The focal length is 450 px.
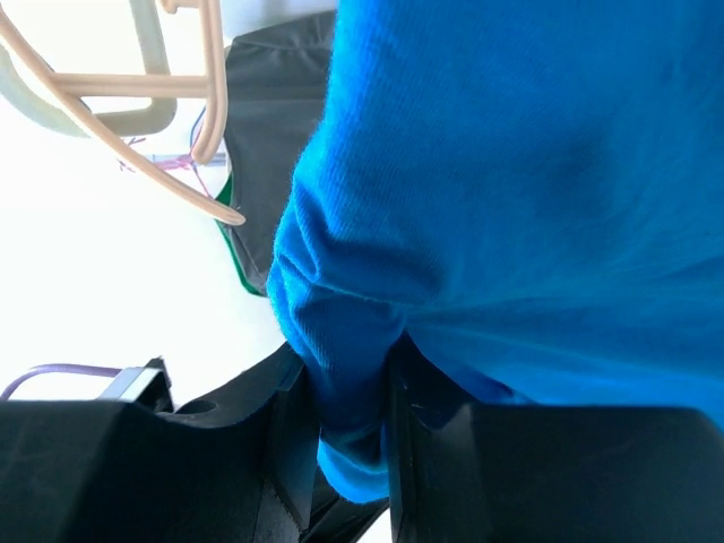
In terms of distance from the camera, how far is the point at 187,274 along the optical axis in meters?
0.737

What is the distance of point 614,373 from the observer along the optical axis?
0.518 ft

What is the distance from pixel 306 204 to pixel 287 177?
0.604 m

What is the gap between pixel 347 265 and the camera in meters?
0.089

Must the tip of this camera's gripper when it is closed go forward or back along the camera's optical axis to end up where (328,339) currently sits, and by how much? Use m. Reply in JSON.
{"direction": "back", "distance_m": 0.055}

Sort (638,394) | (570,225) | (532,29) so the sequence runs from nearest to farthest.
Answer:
(532,29) → (570,225) → (638,394)

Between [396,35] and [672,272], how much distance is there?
11.5 centimetres

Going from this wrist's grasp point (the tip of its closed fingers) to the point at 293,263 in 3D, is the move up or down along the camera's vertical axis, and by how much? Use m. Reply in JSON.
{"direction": "up", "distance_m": 0.020}

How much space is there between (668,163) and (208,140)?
0.567 ft

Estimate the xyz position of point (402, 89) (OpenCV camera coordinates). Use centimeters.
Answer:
(0.5, -3.1, 7.6)

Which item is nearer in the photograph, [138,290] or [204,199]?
[204,199]

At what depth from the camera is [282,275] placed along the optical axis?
0.097 metres

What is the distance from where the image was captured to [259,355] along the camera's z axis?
30.69 inches

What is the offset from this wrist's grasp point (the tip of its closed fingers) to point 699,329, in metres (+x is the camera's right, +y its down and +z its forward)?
(0.121, 0.002, 0.005)

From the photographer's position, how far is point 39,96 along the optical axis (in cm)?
18.1

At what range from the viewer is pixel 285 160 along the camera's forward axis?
2.185ft

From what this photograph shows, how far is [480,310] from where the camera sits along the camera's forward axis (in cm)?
12.6

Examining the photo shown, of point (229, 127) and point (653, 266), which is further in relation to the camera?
point (229, 127)

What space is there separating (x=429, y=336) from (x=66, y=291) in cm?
74.3

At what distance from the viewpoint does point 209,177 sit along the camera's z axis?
2.299ft

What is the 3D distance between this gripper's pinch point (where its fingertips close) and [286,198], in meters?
0.541

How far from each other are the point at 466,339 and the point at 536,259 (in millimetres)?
31

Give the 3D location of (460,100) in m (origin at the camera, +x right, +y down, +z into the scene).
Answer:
(0.017, -0.031, 0.082)

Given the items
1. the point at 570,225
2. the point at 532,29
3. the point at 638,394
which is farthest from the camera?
the point at 638,394

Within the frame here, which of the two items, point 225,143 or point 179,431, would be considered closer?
point 179,431

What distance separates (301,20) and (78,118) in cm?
60.1

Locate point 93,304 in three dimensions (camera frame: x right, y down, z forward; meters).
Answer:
(-0.440, 0.058, 0.695)
